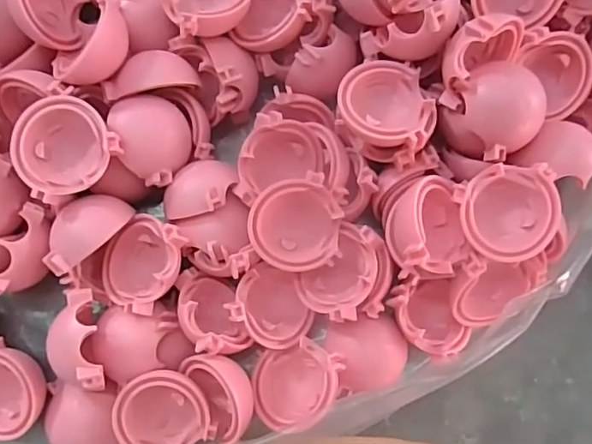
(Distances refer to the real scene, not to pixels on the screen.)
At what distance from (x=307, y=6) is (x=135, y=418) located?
144 millimetres

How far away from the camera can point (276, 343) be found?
0.178m

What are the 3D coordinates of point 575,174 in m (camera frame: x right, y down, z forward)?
(0.088, -0.015, 0.170)

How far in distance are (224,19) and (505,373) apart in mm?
156

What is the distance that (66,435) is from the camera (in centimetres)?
17.4

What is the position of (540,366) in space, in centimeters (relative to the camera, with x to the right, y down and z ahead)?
(8.8, 5.2, 19.3)

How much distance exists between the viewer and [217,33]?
6.96 inches

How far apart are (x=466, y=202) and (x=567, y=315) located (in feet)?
0.234

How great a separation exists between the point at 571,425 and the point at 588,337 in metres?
0.032

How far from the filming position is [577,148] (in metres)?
0.172

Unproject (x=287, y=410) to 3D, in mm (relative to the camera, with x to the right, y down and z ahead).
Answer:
(-3, 61, 175)

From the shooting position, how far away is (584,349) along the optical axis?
195mm

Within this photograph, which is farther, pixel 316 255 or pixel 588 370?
pixel 588 370

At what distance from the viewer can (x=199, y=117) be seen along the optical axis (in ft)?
0.601

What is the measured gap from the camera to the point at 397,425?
0.620 feet

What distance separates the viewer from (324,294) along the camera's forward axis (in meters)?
0.178

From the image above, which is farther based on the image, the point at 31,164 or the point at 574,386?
the point at 574,386

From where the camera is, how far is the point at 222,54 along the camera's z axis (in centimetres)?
18.0

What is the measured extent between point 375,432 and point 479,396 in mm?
39

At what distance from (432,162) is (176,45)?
9.6 centimetres
